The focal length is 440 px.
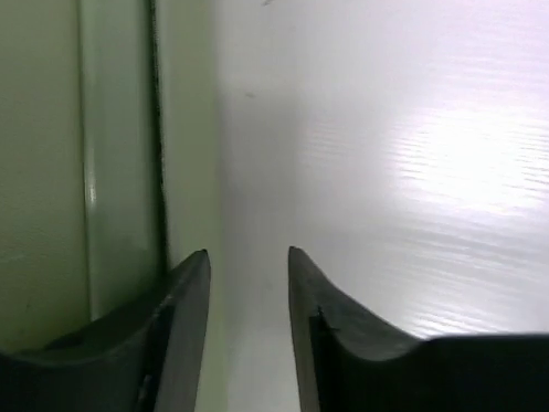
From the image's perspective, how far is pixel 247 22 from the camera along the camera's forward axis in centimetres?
24.1

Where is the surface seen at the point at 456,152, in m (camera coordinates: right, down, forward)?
(0.093, -0.027, 0.224)

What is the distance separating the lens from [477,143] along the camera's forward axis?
222 millimetres

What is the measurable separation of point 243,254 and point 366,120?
101mm

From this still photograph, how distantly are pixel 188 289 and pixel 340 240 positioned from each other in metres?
0.147

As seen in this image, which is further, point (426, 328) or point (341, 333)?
point (426, 328)

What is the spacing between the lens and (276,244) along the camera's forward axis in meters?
0.247

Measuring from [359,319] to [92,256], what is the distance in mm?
65

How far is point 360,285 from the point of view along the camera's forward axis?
240mm

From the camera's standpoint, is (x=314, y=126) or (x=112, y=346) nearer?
(x=112, y=346)

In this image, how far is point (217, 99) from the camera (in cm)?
24.9

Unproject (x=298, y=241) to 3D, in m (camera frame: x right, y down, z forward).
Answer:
(0.013, 0.020, 0.244)

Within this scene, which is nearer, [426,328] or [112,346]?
[112,346]

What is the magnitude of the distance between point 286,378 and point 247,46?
191 millimetres

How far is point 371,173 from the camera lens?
9.18 inches

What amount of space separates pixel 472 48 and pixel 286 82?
0.312ft

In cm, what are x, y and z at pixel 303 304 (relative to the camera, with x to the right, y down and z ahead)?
(0.6, 2.1, 9.5)

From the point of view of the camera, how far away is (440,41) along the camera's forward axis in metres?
0.221

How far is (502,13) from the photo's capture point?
0.214 metres

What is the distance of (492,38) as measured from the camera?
216mm

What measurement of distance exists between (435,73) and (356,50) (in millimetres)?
42
